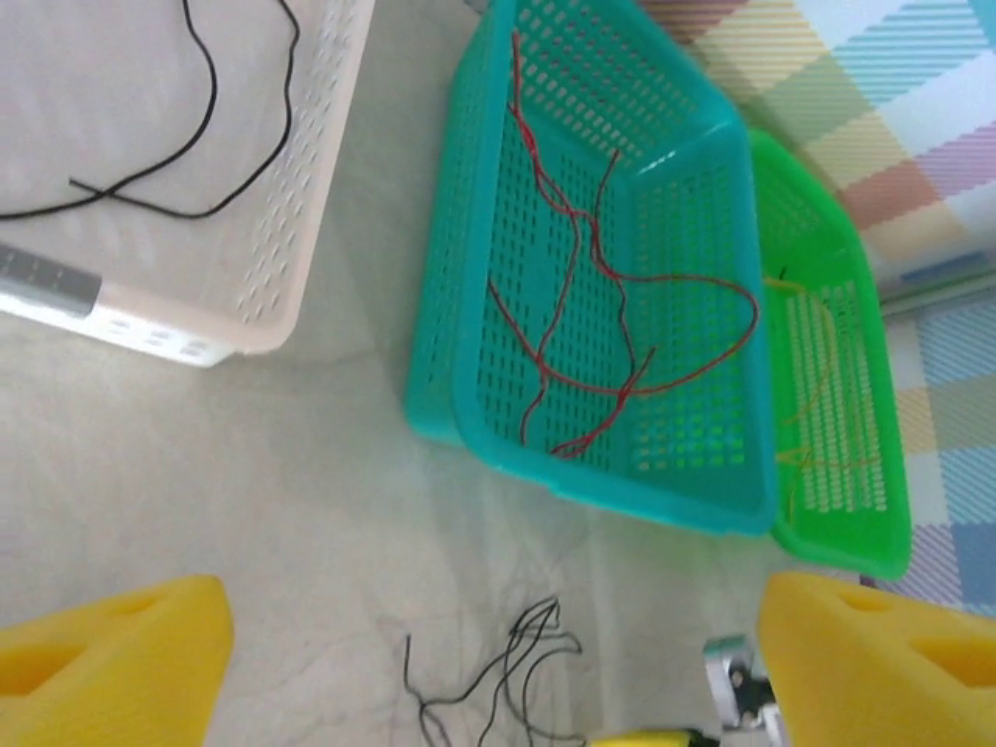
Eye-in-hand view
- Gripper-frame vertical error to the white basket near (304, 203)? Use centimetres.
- The white basket near (304, 203) is 2.4 centimetres up.
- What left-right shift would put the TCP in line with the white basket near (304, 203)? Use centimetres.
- Probably 7.9 centimetres to the left.
